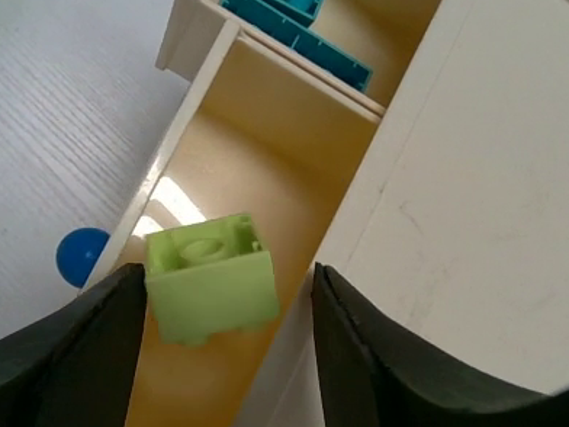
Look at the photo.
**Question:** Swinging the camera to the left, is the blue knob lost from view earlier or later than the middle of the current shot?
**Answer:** later

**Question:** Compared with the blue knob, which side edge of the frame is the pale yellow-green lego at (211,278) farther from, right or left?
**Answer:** left

